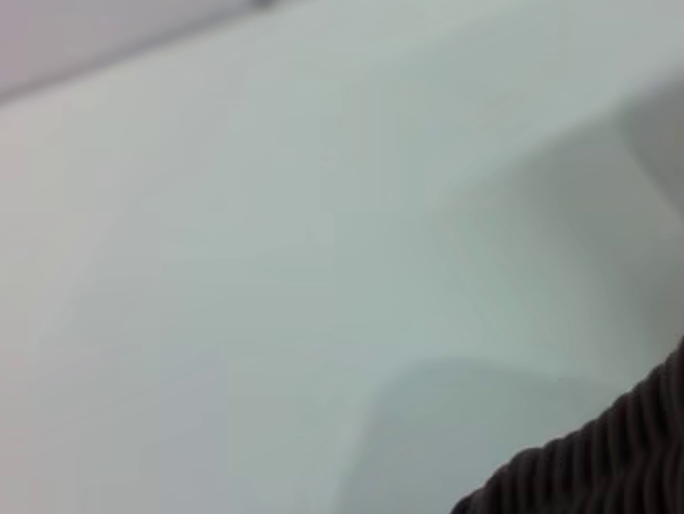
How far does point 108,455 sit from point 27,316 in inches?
2.29

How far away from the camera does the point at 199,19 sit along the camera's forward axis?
0.523m

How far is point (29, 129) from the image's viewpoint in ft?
1.559

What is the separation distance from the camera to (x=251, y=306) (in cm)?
44.1

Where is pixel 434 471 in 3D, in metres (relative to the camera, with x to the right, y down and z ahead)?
(0.031, 0.071, 0.414)

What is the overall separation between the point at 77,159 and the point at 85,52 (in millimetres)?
54

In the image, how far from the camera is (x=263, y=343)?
433mm

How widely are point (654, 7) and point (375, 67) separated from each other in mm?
130

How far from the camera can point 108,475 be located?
39.5 centimetres

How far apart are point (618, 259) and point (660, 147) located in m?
0.058

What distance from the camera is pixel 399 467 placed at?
41.3 cm

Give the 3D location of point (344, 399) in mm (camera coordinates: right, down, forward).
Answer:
(1, 48, 425)

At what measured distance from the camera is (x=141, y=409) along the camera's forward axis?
1.350 ft

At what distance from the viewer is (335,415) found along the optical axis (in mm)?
421

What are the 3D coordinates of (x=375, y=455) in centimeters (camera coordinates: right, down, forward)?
(1.1, 6.6, 41.4)

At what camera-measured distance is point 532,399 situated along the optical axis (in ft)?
1.430

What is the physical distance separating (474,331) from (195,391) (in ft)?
0.336

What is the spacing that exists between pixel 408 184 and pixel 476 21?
9.7 centimetres
